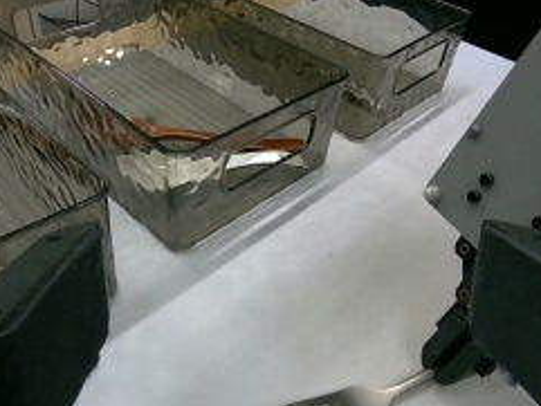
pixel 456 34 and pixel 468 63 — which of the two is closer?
pixel 456 34

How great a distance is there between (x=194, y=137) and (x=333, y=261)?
5.68 inches

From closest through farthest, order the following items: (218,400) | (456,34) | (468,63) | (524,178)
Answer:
(524,178) → (218,400) → (456,34) → (468,63)

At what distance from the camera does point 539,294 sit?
0.082 metres

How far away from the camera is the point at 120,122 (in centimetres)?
26.7

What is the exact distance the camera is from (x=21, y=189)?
1.035ft

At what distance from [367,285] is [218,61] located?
23.6 cm

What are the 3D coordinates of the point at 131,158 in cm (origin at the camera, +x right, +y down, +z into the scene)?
(-8.0, -2.6, 27.8)

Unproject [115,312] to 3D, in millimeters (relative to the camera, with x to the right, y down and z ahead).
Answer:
(-85, 60, 263)

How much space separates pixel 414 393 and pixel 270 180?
0.157 meters

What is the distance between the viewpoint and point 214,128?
1.306 ft

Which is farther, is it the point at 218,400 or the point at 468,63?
the point at 468,63

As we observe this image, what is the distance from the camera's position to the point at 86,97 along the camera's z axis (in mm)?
284

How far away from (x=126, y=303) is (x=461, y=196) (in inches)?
7.27

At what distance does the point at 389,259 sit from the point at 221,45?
0.225 m

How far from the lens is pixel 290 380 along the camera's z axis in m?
0.246

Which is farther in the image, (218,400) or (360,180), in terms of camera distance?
(360,180)

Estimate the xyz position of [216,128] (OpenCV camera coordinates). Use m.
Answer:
(-0.044, -0.060, 0.398)

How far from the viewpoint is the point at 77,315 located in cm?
8.0

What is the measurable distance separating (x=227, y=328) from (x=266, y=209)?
0.324 ft

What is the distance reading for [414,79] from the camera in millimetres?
422

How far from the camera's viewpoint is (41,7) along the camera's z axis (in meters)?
0.418

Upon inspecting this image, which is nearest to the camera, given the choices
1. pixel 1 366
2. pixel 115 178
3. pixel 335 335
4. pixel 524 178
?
pixel 1 366
